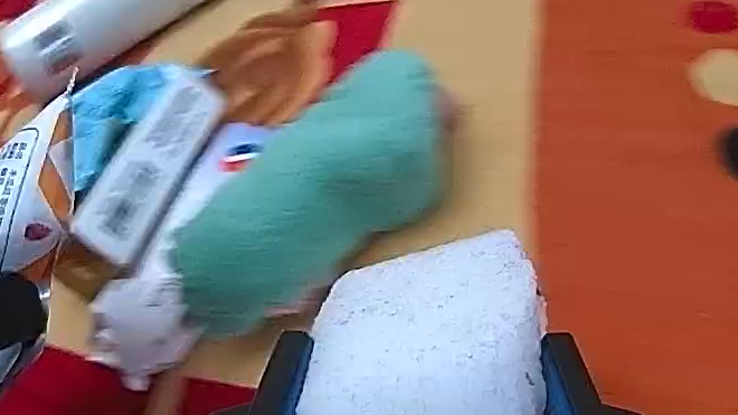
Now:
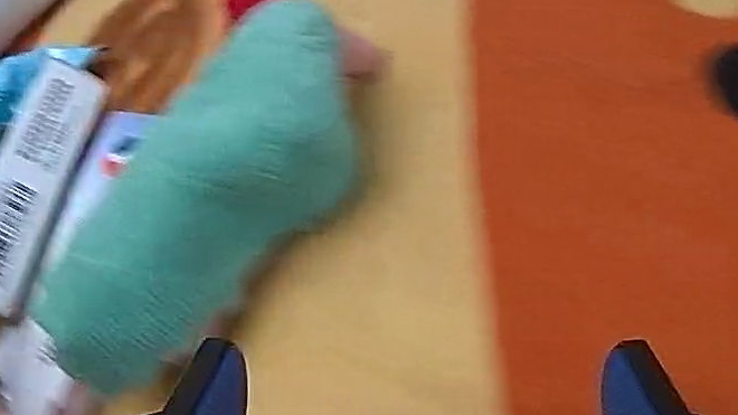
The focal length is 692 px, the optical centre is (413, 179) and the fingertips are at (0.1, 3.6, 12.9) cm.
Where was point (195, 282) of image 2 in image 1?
[306, 250]
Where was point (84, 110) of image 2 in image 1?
[206, 115]
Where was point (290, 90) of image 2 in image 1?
[404, 115]
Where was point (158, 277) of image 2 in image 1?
[276, 242]
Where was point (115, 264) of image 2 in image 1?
[242, 227]
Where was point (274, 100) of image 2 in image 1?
[392, 120]
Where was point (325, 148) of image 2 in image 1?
[421, 165]
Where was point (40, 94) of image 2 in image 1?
[171, 96]
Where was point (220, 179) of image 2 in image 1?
[343, 174]
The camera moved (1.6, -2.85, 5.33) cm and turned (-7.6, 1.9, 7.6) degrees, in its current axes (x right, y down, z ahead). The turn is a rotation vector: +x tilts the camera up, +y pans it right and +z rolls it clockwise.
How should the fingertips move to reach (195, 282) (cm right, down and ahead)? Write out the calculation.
In image 1: (306, 250)
Lens distortion: small
Corrected for the turn = (306, 250) rotated by (7.6, -1.9, -7.6) degrees = (287, 173)
Parallax in y = 173 - 282 = -109 px
Pixels from centre = 173 - 179 = -6 px
Depth = (focal length · move down - pixels from centre · move ahead) / parallax = (692 · (-2.85) - (-6) · 5.33) / (-109) = (-1972.2 - (-31.98)) / (-109) = -1940.22 / (-109) = 17.8 cm
Right of the camera ≈ -5.9 cm
Down from the camera ≈ 2.8 cm
Offset = (right, down, depth) - fingertips = (-5.9, 2.8, 17.8) - (0.1, 3.6, 12.9) = (-6.0, -0.8, 4.9) cm
Would the fingertips close on that exact spot? no
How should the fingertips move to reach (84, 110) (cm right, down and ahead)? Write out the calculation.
In image 1: (206, 115)
Lens distortion: too large to triangulate
Depth by eye ≈ 24.4 cm
Right of the camera ≈ -12.7 cm
Down from the camera ≈ -2.7 cm
Offset = (right, down, depth) - fingertips = (-12.7, -2.7, 24.4) - (0.1, 3.6, 12.9) = (-12.8, -6.3, 11.5) cm
Would the fingertips close on that exact spot? no
